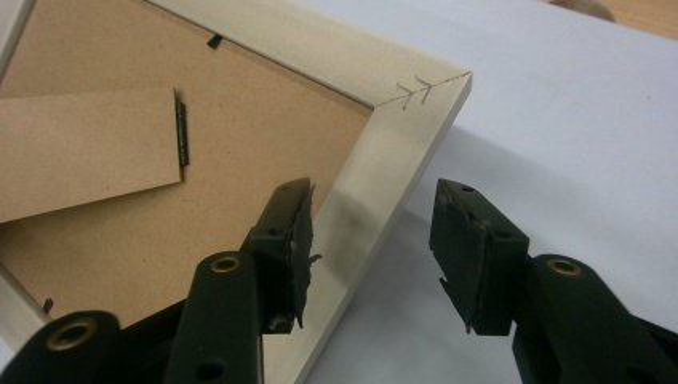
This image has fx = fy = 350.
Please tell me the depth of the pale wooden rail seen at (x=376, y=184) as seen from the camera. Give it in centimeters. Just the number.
11.9
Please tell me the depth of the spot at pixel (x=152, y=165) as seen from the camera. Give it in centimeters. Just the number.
14.2
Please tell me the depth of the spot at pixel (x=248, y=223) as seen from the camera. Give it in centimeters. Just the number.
13.5
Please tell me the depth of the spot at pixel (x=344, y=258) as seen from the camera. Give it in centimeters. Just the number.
12.0
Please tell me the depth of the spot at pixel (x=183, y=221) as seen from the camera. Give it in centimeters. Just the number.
14.3
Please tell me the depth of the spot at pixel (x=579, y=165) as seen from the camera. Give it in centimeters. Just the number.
18.3
